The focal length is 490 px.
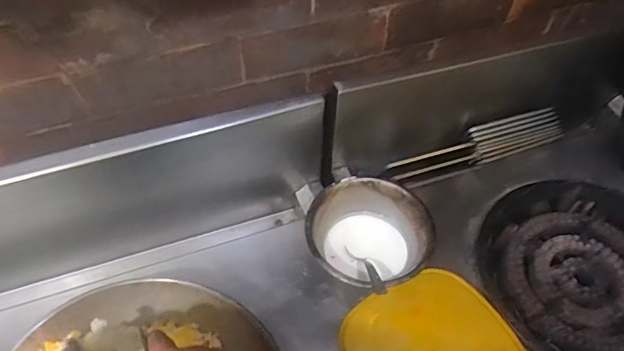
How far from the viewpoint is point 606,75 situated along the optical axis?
907 millimetres

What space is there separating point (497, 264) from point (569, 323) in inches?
5.04

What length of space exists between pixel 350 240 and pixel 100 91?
395mm

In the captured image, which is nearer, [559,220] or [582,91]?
[559,220]

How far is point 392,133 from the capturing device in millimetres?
870

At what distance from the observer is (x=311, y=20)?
652 mm

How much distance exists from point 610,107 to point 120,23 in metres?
0.856

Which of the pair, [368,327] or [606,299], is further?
[606,299]

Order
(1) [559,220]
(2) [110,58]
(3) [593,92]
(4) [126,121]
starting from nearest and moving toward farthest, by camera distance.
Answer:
(2) [110,58], (4) [126,121], (1) [559,220], (3) [593,92]

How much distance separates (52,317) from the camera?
0.579 meters

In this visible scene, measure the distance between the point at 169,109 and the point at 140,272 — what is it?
0.264m

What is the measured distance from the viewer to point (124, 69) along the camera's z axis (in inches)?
24.25

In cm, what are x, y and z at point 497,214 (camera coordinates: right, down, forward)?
(27.6, 6.0, 74.3)

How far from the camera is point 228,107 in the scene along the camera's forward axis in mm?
734

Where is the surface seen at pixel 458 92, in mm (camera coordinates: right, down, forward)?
(249, -140, 867)

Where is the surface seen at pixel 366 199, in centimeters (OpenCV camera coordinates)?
(8.0, 3.6, 73.5)

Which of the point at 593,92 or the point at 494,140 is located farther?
the point at 593,92

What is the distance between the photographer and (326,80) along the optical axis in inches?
29.92

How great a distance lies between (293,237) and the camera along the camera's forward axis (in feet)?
2.555

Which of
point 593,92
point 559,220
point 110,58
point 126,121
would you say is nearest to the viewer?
point 110,58

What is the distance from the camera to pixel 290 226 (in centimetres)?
78.8

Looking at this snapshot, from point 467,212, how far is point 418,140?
0.156 m

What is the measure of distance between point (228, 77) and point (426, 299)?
0.405 metres
